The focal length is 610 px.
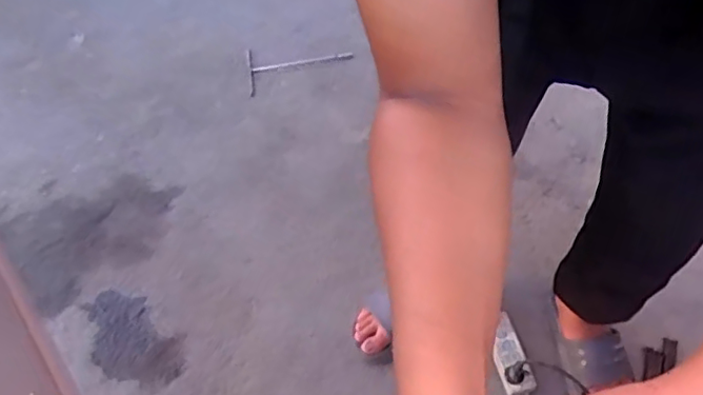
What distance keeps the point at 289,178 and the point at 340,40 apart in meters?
0.440

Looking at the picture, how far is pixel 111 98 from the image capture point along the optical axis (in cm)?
157.2

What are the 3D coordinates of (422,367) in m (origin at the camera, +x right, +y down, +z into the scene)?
(0.038, 0.090, 0.321)

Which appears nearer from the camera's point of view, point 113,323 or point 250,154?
point 113,323

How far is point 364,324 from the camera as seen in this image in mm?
1143

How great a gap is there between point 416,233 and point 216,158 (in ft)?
3.737

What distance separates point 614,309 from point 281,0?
47.38 inches

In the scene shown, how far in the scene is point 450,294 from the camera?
343 mm

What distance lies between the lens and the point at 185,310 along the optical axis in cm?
123.9

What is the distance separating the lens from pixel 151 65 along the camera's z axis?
164.1 centimetres

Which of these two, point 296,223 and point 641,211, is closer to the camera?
point 641,211

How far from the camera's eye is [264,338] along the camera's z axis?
3.867ft

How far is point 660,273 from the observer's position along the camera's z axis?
2.620ft

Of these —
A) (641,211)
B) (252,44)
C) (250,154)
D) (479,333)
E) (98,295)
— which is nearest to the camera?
(479,333)

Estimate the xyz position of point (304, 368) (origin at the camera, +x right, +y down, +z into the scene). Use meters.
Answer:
(-0.088, 0.320, 1.143)

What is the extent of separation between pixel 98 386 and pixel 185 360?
164 mm

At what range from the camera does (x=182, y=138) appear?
4.870ft

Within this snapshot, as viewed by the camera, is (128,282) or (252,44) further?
(252,44)

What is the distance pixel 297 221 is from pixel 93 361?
0.480 m

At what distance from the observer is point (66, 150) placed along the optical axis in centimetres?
145.3

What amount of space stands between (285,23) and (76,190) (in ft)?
2.263

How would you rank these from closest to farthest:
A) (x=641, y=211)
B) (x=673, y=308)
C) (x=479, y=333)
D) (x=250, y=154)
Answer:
(x=479, y=333), (x=641, y=211), (x=673, y=308), (x=250, y=154)

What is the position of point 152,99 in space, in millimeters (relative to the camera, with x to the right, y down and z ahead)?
(-511, -251, 1574)
